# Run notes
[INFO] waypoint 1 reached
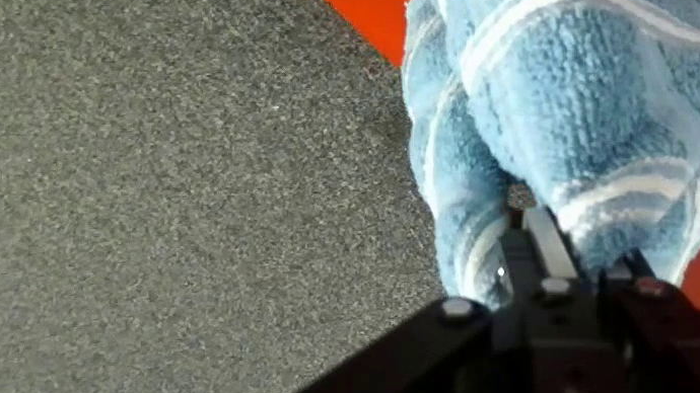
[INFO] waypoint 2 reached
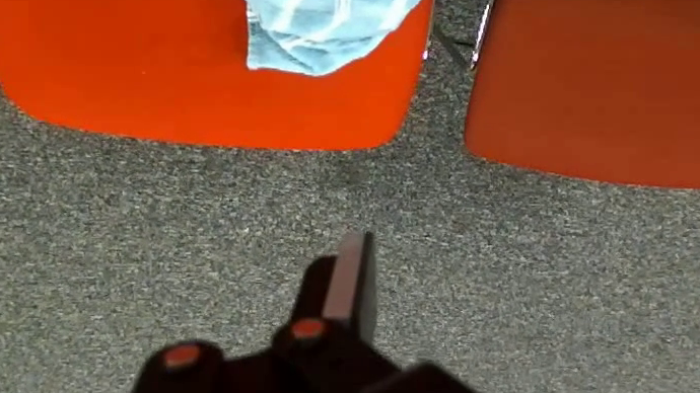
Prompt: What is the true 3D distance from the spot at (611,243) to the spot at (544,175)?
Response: The segment joining the spot at (611,243) and the spot at (544,175) has a length of 0.9 feet.

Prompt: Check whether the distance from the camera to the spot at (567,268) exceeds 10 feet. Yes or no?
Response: no

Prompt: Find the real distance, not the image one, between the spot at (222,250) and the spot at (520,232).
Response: The spot at (520,232) lies at a distance from the spot at (222,250) of about 2.0 feet.

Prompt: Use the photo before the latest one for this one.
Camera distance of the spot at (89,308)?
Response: From the lens, the spot at (89,308) is about 6.4 feet away.

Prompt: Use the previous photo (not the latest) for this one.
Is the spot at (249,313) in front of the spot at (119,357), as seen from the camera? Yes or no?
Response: yes

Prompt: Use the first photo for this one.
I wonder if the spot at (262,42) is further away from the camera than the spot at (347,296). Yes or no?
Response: no

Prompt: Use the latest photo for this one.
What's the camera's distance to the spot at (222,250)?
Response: The depth of the spot at (222,250) is 4.8 feet.

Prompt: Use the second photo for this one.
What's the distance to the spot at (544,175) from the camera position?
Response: The spot at (544,175) appears at a camera distance of 4.5 feet.

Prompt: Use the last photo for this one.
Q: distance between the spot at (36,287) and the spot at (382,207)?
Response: The spot at (382,207) lies at a distance from the spot at (36,287) of about 2.4 feet.

